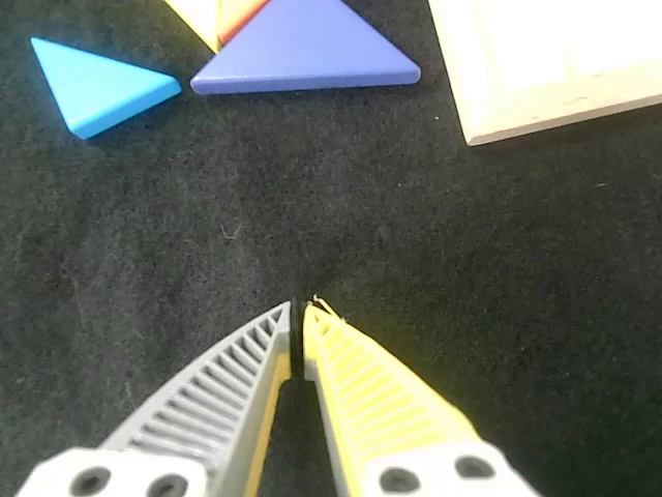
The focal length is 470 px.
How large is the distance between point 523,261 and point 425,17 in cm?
7.7

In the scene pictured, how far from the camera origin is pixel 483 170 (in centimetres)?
13.6

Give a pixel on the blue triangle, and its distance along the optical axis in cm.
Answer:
(97, 83), 14.1 cm

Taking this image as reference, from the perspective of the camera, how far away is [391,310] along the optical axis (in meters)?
0.134

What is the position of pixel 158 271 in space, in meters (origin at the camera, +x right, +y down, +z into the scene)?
(-0.048, 0.009, 0.140)

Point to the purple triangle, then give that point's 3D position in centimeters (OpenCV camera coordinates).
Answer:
[307, 53], at (-0.3, -5.4, 13.4)

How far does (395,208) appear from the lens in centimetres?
13.7

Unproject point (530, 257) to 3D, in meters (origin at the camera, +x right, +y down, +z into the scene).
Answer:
(0.059, 0.004, 0.133)

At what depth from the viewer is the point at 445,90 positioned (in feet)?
0.454

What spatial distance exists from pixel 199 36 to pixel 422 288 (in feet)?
0.332

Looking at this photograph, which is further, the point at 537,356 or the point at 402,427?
the point at 537,356

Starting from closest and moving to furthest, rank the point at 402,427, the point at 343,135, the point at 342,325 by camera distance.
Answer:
the point at 402,427 → the point at 342,325 → the point at 343,135

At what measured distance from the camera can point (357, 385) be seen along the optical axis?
0.101 meters

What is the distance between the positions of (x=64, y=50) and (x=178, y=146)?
46mm

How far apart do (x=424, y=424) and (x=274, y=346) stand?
0.040 metres

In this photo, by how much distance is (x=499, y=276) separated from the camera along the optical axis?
13.2 cm

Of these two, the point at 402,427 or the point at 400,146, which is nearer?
the point at 402,427

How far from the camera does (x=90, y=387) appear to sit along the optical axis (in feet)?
0.454

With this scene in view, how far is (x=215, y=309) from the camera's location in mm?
138
